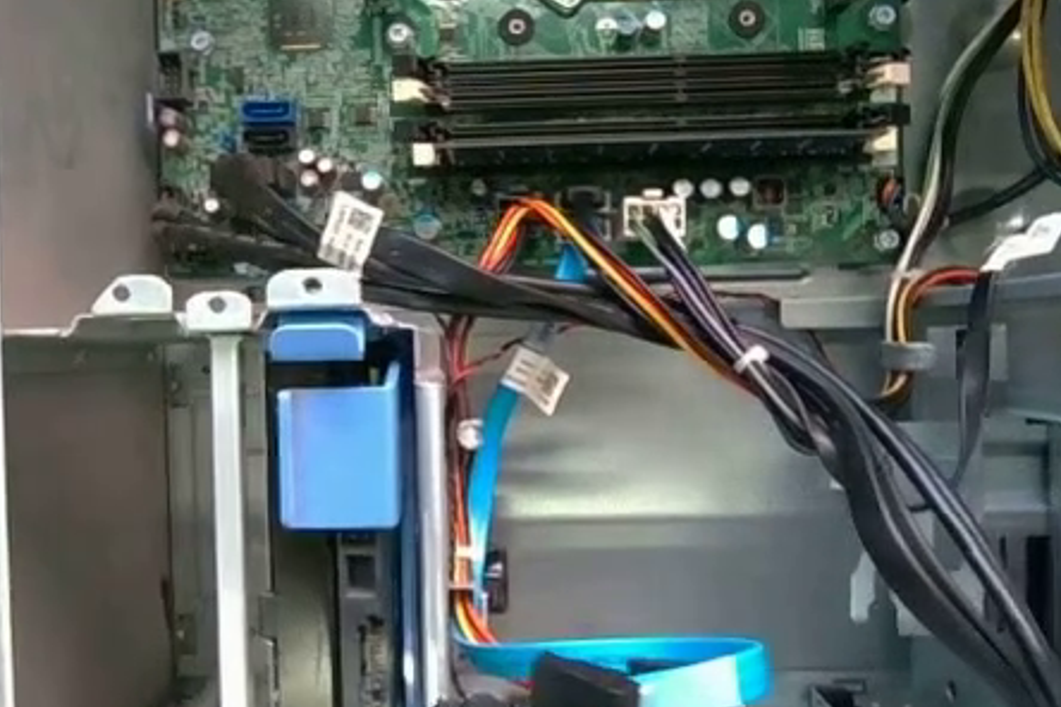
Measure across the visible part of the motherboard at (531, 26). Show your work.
Real span ≈ 24.4 cm
Opposite edges: (158, 26), (902, 26)
Span in pixels = 902 - 158 = 744 px
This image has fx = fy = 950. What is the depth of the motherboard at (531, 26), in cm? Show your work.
Depth = focal length · real span / span in pixels = 950 · 24.4 / 744 = 31.2 cm
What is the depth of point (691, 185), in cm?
30.4
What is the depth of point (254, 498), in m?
0.18
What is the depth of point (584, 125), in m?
0.30
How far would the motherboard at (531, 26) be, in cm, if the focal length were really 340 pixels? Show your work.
Depth = focal length · real span / span in pixels = 340 · 24.4 / 744 = 11.2 cm
